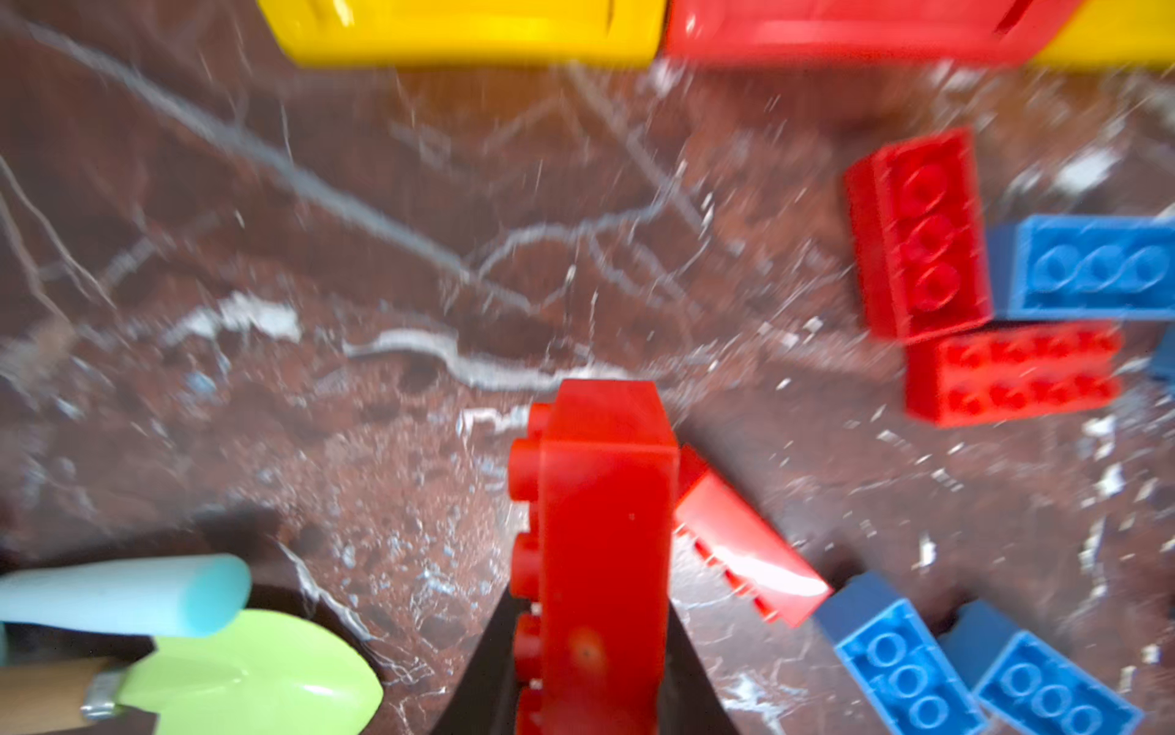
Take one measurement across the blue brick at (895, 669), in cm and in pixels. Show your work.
Real size ~ 3.3 cm
Edge pixels: (863, 691), (935, 642)
Apparent size = sqrt((935 - 863)**2 + (691 - 642)**2) = 87 px
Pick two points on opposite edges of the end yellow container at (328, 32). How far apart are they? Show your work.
Real size ~ 11.9 cm
Edge pixels: (274, 33), (661, 33)
Apparent size = 661 - 274 = 387 px
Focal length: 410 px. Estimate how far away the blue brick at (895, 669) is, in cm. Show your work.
Depth = focal length * real size / apparent size = 410 * 3.3 / 87 = 15.6 cm
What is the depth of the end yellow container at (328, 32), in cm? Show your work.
Depth = focal length * real size / apparent size = 410 * 11.9 / 387 = 12.6 cm
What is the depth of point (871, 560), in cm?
18.1
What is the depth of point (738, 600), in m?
0.182
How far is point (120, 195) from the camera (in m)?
0.162
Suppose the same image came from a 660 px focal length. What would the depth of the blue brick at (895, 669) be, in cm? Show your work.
Depth = focal length * real size / apparent size = 660 * 3.3 / 87 = 25.0 cm
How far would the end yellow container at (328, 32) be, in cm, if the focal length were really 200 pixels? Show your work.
Depth = focal length * real size / apparent size = 200 * 11.9 / 387 = 6.1 cm
